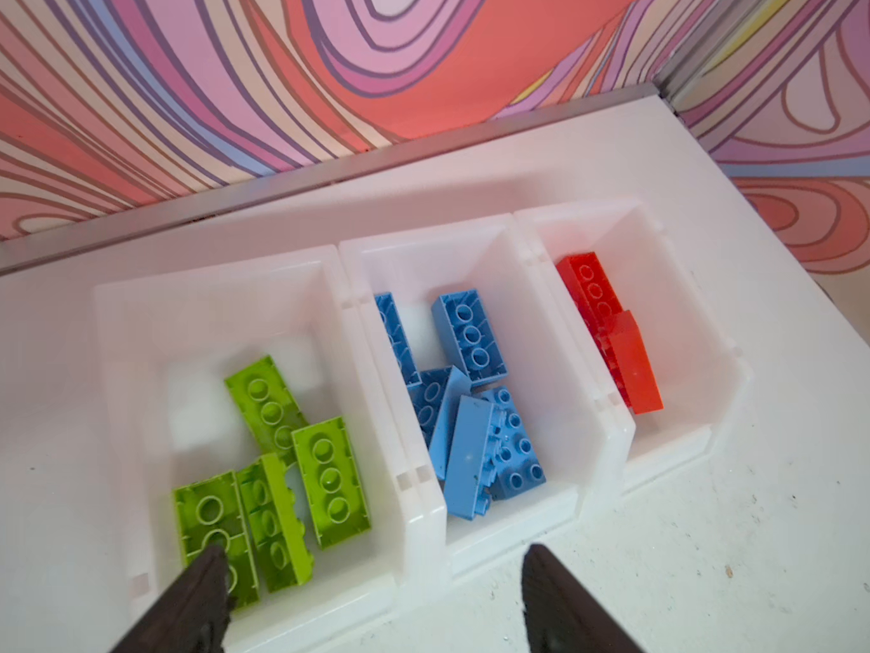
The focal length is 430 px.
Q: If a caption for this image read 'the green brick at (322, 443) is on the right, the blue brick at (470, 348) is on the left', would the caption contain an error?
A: yes
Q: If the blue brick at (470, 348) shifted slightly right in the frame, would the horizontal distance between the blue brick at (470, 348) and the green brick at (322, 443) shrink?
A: no
